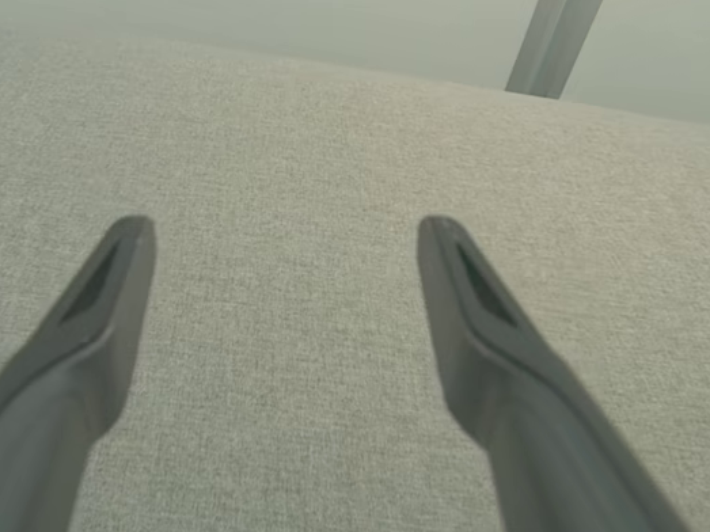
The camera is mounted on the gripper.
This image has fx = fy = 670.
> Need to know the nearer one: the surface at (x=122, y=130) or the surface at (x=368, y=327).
the surface at (x=368, y=327)
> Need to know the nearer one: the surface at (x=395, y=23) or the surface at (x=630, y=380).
the surface at (x=630, y=380)
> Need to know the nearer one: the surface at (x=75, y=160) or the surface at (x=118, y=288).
the surface at (x=118, y=288)
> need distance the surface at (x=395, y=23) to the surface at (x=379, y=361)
about 60.0cm
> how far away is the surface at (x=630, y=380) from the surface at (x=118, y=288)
about 25.9cm
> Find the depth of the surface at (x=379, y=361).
about 27.1cm
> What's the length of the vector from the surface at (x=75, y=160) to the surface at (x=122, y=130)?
about 4.0cm
